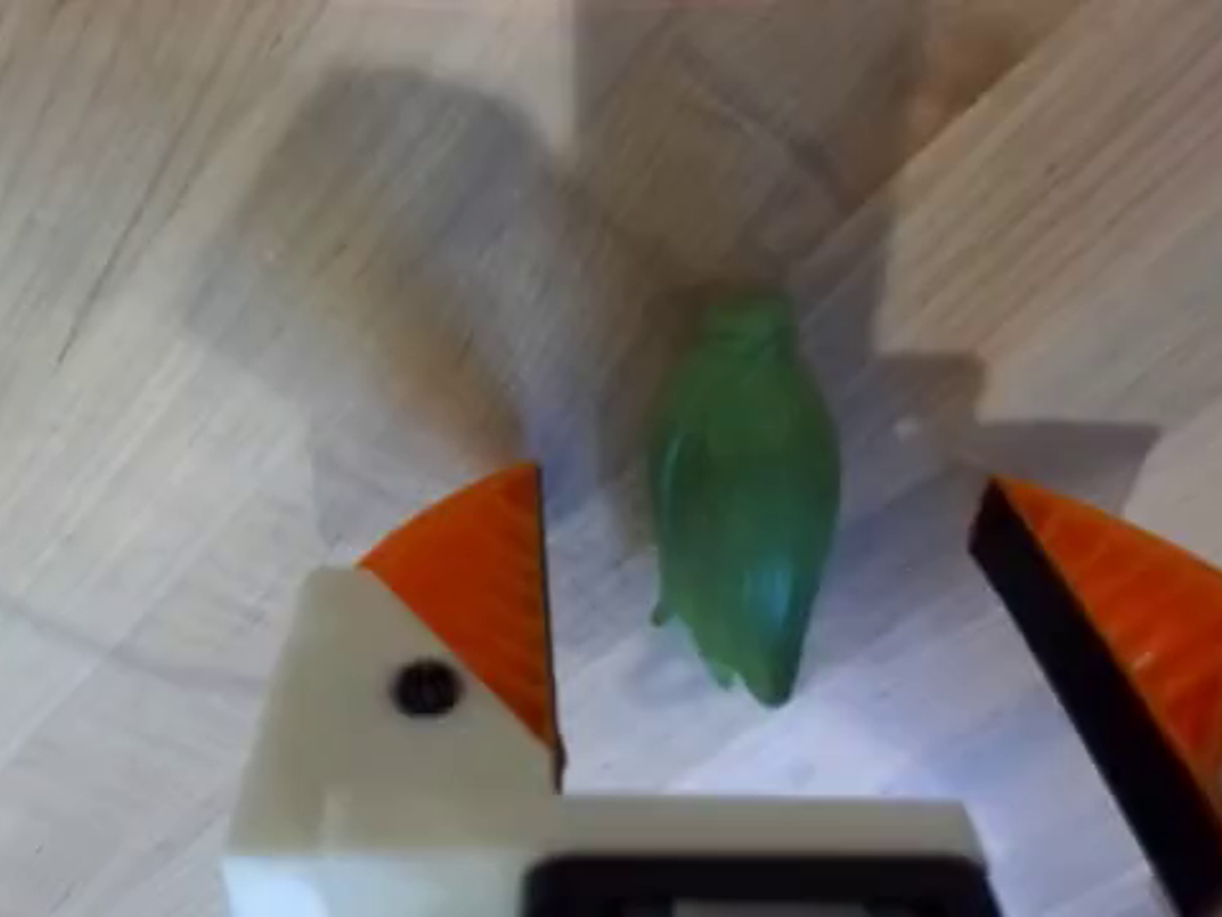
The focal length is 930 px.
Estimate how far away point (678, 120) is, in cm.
16.2
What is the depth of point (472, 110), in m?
0.16
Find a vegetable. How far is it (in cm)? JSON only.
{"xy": [744, 497], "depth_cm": 18.0}
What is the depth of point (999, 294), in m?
0.18
